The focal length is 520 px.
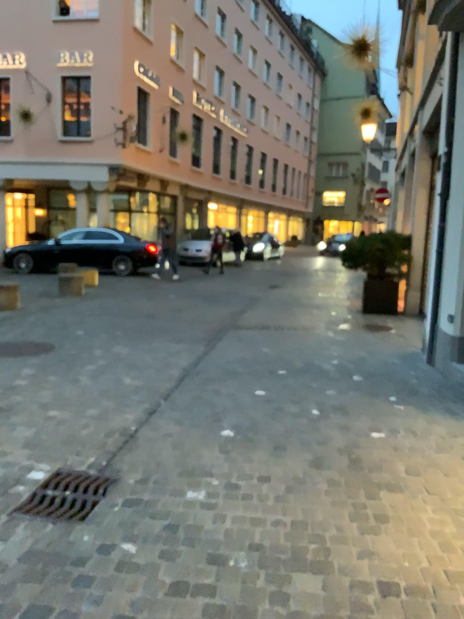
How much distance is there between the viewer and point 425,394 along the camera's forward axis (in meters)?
4.32

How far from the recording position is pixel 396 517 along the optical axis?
245 cm

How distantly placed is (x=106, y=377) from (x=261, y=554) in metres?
2.81

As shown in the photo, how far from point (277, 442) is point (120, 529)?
1259 millimetres

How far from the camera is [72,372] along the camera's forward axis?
4711 mm

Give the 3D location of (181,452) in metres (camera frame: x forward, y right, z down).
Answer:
(3.17, -0.30, 0.91)

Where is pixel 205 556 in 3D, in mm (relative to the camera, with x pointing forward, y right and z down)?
(2145, -105, 1042)

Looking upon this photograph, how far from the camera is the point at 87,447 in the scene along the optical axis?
3.23 meters

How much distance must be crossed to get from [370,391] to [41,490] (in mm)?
2720

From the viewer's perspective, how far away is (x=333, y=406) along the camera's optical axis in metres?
4.00

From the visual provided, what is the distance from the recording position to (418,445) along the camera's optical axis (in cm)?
330

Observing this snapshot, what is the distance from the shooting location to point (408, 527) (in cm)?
238

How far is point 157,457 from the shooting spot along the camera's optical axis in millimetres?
3102

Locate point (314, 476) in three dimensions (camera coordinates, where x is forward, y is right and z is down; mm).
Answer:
(2865, 457, 954)

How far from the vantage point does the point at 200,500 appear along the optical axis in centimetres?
260

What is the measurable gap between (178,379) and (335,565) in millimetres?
2787

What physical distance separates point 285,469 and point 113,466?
0.98 m
